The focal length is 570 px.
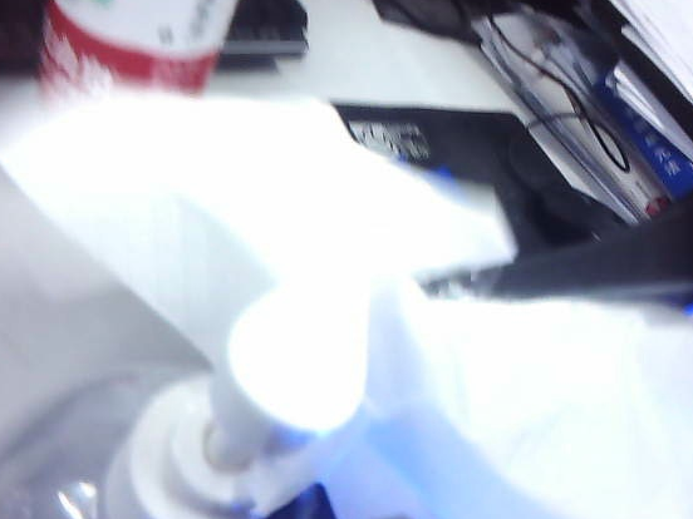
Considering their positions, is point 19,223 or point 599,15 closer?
point 19,223

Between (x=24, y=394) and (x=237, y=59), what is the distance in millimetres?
235

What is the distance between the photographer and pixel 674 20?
53.4cm

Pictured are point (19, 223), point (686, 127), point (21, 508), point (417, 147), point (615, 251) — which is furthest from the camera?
point (686, 127)

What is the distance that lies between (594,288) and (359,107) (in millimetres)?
334

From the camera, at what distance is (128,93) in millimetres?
215

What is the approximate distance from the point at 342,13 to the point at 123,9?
0.333 m

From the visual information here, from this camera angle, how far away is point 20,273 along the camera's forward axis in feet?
0.754

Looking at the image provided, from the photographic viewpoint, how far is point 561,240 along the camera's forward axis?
0.439 metres

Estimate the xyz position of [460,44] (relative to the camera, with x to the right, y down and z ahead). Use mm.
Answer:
(115, -217, 576)

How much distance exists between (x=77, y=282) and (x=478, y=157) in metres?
0.325

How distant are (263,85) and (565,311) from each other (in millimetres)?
312

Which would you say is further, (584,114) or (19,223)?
(584,114)

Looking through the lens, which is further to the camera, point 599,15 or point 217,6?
point 599,15

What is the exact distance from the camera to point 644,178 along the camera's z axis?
0.522 metres

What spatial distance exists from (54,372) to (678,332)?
0.669 ft

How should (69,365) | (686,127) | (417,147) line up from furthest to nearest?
(686,127) → (417,147) → (69,365)

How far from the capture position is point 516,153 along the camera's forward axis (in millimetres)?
491

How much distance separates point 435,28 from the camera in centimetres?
55.2

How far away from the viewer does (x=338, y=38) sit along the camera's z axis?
0.463m

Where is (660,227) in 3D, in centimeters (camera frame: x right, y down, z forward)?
(6.0, -0.6, 10.8)

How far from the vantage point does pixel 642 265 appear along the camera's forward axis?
0.106 m

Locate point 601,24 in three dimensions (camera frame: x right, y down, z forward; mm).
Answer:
(235, -217, 523)
